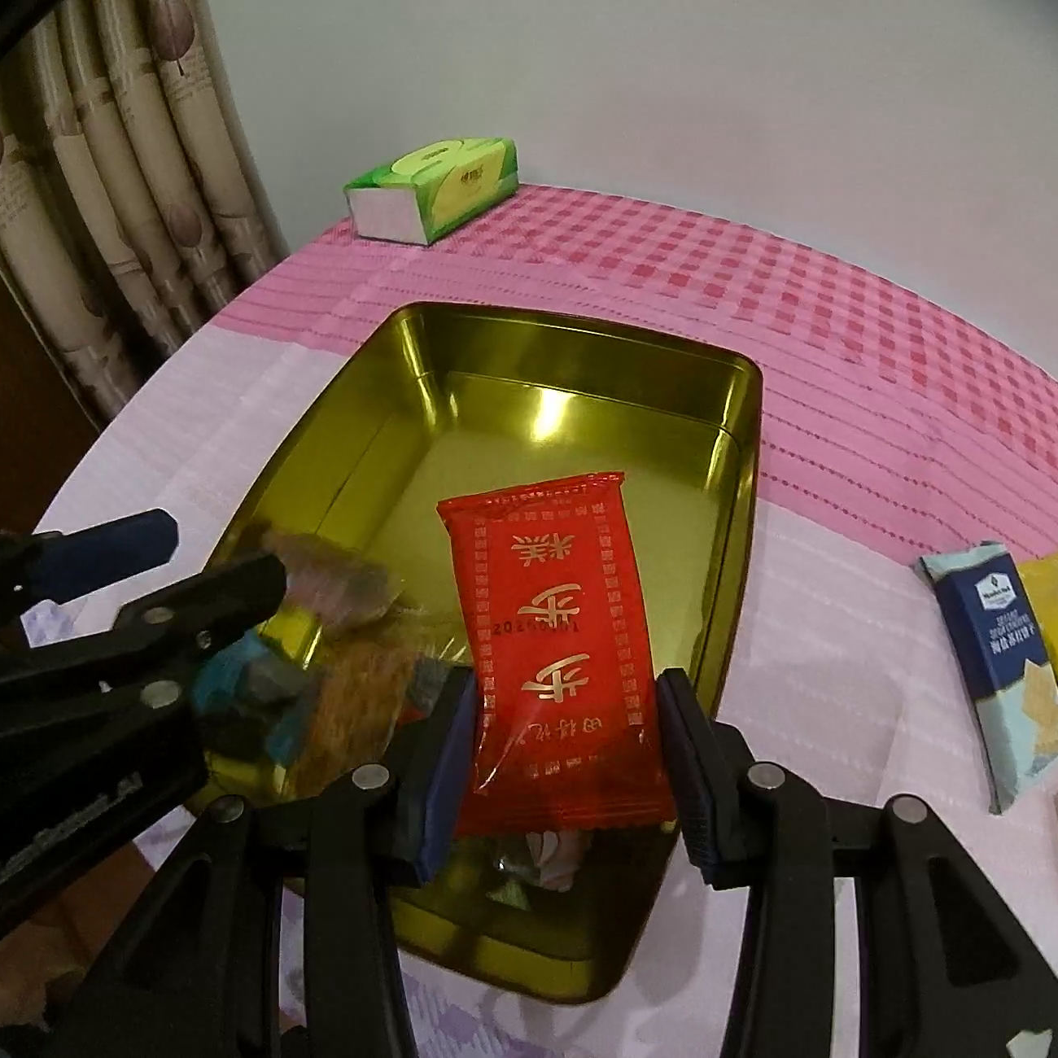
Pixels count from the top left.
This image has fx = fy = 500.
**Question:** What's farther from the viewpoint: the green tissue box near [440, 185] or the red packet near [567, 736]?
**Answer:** the green tissue box

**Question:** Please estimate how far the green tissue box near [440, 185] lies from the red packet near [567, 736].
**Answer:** 0.403 metres

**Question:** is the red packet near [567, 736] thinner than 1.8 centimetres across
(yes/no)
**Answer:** no

